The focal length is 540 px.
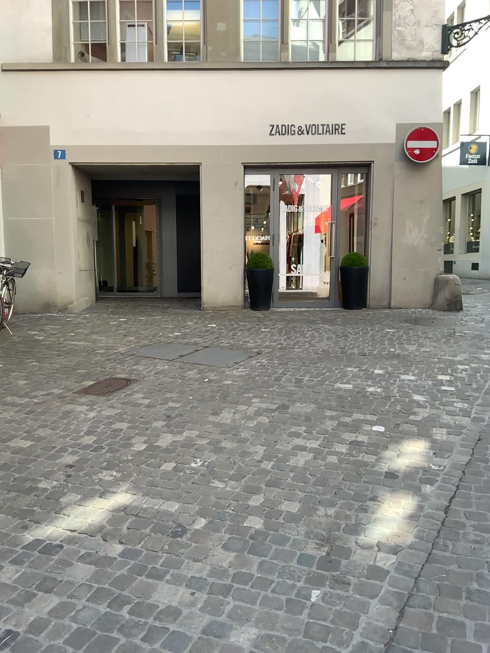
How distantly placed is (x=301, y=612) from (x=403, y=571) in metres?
0.48

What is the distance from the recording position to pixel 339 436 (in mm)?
3574

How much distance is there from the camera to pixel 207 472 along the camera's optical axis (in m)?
3.09

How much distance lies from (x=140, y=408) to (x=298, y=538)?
2067 millimetres

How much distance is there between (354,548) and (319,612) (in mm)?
434

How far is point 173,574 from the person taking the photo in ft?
7.21

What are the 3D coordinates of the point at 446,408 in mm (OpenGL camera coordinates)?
(1497, -624, -4051)

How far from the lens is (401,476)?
9.84ft

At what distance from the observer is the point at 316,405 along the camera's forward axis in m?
4.18

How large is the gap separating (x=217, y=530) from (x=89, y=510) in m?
0.68

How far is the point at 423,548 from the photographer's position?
233 centimetres

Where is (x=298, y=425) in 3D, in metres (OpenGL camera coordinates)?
(0.36, -0.70, -3.76)

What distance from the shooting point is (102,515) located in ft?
8.70

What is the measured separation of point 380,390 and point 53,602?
10.2 feet

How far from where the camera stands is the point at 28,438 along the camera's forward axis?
11.9 feet

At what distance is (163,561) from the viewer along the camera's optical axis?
7.48 ft

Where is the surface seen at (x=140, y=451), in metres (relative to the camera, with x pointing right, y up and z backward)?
(-0.66, -0.79, -3.40)
